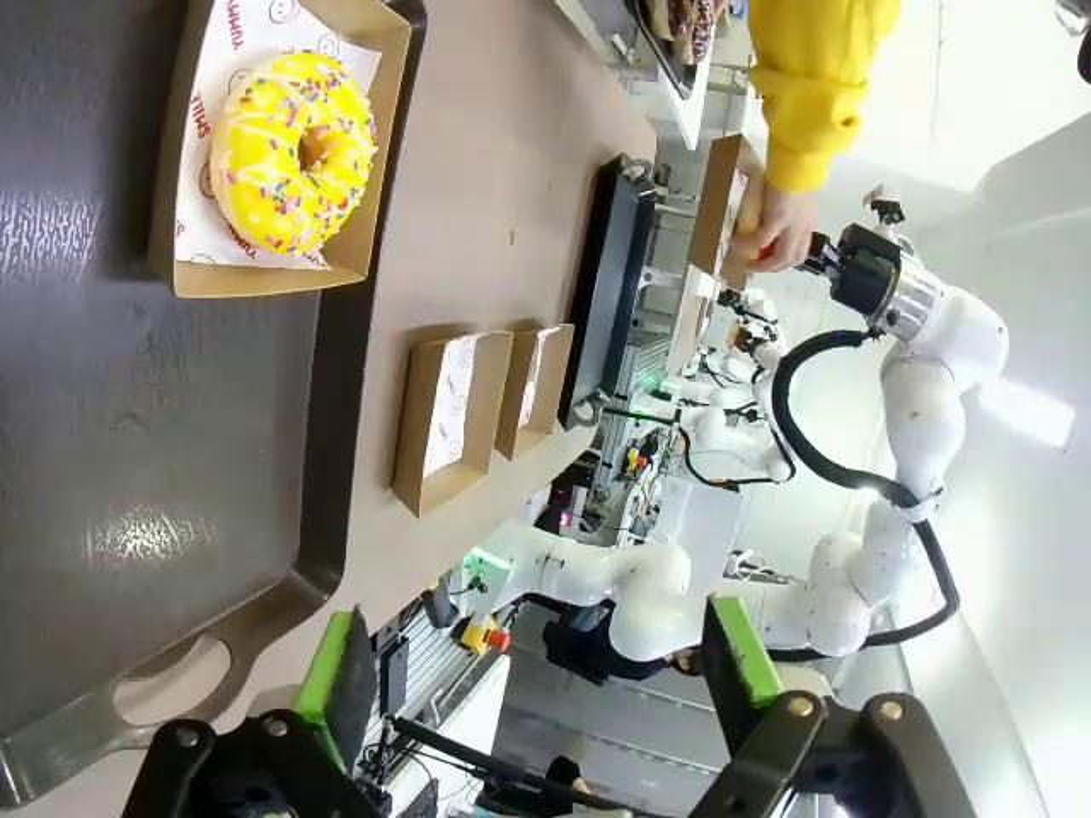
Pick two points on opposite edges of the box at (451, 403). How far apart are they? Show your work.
Physical span ≈ 14.7 cm
Endpoints: (434, 508), (463, 336)
Span in the image = √((463 − 434)² + (508 − 336)²) = 174 px
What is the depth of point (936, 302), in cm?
54.0
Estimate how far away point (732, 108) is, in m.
3.734
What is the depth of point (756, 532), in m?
4.473
